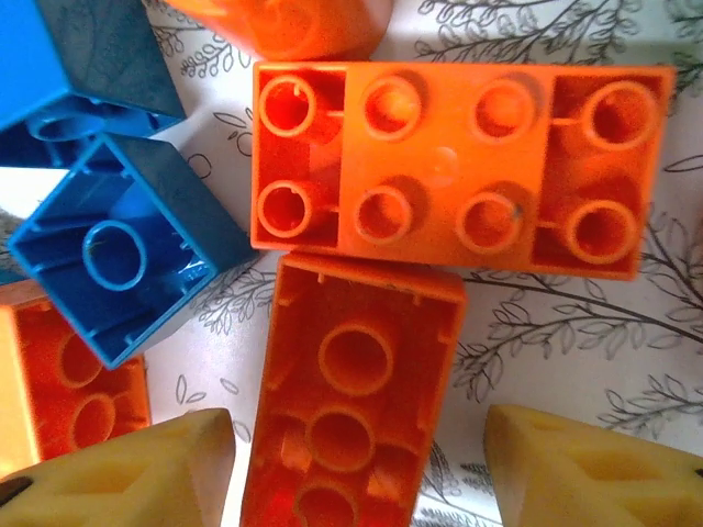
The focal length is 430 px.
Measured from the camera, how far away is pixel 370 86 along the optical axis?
0.213ft

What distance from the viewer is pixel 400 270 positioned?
76mm

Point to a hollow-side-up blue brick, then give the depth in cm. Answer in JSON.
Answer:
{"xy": [121, 264], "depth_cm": 8.4}

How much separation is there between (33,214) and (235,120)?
4.2 centimetres

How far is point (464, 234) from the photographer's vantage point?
0.065 m

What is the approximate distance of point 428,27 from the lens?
0.082 m

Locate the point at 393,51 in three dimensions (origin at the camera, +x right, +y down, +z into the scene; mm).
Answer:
(8, -42, 84)

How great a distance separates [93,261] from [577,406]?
10.1 cm

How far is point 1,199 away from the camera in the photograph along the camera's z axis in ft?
0.352

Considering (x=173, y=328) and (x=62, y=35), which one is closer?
(x=62, y=35)

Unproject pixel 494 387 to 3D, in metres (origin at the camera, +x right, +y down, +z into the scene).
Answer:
(0.030, 0.027, 0.092)

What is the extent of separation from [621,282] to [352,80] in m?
0.064

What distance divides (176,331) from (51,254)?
0.106 ft

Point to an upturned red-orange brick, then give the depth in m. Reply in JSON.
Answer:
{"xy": [352, 373], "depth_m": 0.077}

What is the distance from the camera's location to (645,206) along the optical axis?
6.3 centimetres

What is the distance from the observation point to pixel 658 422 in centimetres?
8.7

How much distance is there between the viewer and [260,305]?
99mm

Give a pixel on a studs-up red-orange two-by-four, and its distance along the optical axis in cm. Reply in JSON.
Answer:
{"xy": [461, 165], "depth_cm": 6.6}
